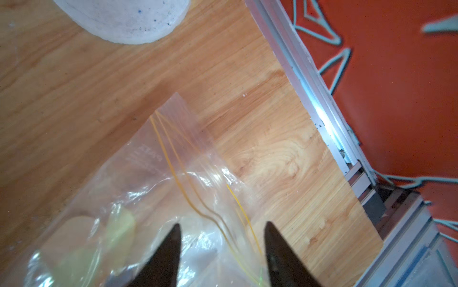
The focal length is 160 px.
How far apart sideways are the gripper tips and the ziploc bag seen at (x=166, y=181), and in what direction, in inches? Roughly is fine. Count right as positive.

-2

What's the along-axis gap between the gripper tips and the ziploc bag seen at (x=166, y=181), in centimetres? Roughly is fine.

5

